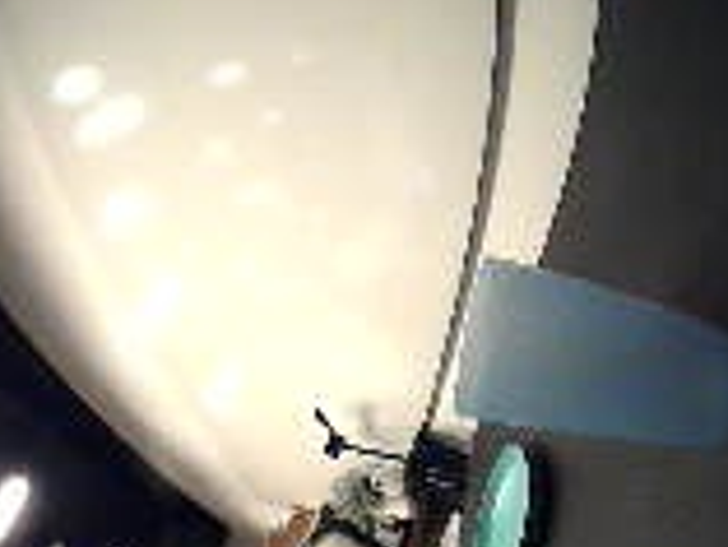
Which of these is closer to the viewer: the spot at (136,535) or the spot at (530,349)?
spot at (530,349)
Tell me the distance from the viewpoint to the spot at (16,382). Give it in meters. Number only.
2.3
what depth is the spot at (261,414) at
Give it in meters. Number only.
1.6
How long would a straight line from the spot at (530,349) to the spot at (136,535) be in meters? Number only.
5.7
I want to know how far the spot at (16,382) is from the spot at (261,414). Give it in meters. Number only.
2.9
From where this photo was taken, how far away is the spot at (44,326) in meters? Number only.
1.9
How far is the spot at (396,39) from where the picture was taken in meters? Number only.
0.6
